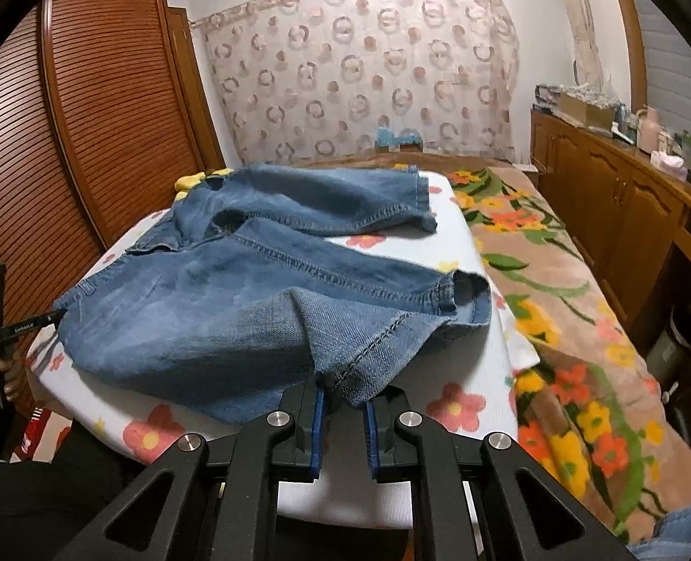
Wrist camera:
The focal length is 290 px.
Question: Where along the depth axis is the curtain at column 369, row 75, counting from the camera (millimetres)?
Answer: Its depth is about 1719 millimetres.

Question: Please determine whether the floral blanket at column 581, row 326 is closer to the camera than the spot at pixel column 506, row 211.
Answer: Yes

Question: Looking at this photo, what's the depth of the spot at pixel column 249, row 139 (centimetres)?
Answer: Its depth is about 213.4 centimetres.

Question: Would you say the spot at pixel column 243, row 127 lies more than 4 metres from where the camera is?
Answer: No

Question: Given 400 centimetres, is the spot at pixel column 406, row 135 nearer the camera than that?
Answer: Yes

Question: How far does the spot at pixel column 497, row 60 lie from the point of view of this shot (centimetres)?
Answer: Its depth is about 141.6 centimetres.

